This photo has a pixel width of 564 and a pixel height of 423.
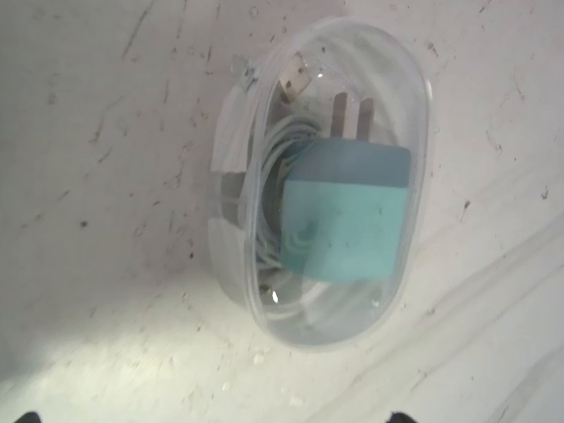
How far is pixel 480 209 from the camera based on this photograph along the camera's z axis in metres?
0.24

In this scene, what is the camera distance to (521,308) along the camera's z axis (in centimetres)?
29.3

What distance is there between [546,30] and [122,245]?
0.919 ft

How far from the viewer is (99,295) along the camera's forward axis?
0.11 meters

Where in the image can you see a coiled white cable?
[267,194]

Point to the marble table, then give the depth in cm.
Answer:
(110,414), 11.3 cm

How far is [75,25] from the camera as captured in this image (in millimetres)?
96

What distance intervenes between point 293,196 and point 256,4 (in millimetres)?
68

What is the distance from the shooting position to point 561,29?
263 millimetres

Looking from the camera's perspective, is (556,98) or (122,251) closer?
(122,251)

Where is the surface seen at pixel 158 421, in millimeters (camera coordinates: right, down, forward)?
(-50, 79, 124)

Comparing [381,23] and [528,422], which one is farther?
[528,422]

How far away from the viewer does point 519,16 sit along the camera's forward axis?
233 mm

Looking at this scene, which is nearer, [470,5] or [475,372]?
[470,5]

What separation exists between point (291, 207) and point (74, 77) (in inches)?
3.19

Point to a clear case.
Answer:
(387, 100)

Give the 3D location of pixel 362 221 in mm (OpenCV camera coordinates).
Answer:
(26, 4, 123)

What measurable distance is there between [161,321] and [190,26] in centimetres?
9.9

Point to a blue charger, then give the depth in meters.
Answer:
(345, 226), 0.120 meters

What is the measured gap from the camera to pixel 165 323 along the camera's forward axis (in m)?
0.12

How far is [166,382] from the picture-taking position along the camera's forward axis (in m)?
0.12
